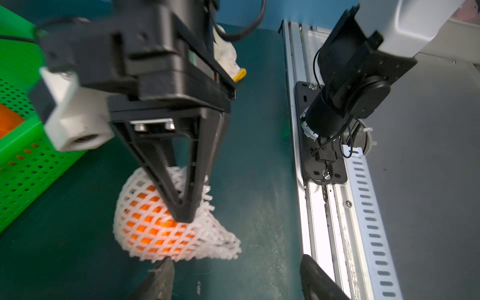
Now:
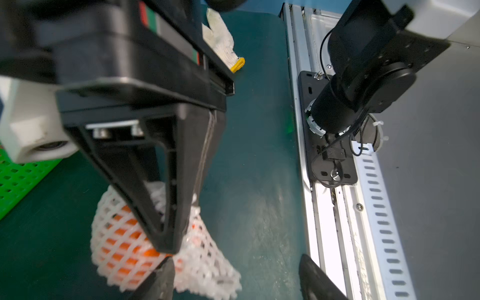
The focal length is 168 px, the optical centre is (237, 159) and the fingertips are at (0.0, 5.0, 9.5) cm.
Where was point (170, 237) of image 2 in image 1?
[187, 209]
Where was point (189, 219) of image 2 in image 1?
[201, 195]
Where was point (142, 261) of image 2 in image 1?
[163, 230]
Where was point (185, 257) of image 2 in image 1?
[198, 224]
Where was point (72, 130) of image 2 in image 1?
[118, 125]
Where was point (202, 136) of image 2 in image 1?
[214, 130]
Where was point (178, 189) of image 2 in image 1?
[196, 169]
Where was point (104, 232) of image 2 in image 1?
[130, 208]
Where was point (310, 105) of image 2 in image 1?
[304, 111]
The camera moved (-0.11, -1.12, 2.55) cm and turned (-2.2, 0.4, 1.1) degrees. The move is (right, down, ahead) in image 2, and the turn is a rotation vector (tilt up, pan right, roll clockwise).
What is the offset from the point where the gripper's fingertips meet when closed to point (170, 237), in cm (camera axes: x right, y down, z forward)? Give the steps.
In image 1: (187, 209)
Lens distortion: small
With the camera's turn undone = (187, 209) rotated by (2.2, -0.4, -1.1) degrees = (187, 203)
Disparity in y = 203 − 237 = -34 px
Pixels from centre = 203 − 159 = 44 px
Depth = (focal length × move down − pixels from centre × move ahead) / disparity = (168 × (-1.12) − 44 × 2.55) / (-34) = (-188.16 − 112.2) / (-34) = -300.36 / (-34) = 8.8 cm
Right of the camera ≈ -3.5 cm
Down from the camera ≈ 3.8 cm
From the fingertips = (right, down, depth) − fingertips = (-3.5, 3.8, 8.8) − (0.0, 5.0, 9.5) = (-3.5, -1.2, -0.7) cm
Is that point where the fingertips would close? maybe
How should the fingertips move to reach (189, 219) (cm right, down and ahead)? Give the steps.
In image 1: (201, 195)
Lens distortion: small
With the camera's turn undone = (201, 195) rotated by (2.2, -0.4, -1.1) degrees = (201, 189)
Disparity in y = 189 − 219 = -30 px
Pixels from centre = 189 − 159 = 30 px
Depth = (focal length × move down − pixels from centre × move ahead) / disparity = (168 × (-1.12) − 30 × 2.55) / (-30) = (-188.16 − 76.5) / (-30) = -264.66 / (-30) = 8.8 cm
Right of the camera ≈ -2.5 cm
Down from the camera ≈ 2.9 cm
From the fingertips = (right, down, depth) − fingertips = (-2.5, 2.9, 8.8) − (0.0, 5.0, 9.5) = (-2.5, -2.1, -0.7) cm
Is that point where the fingertips would close? no
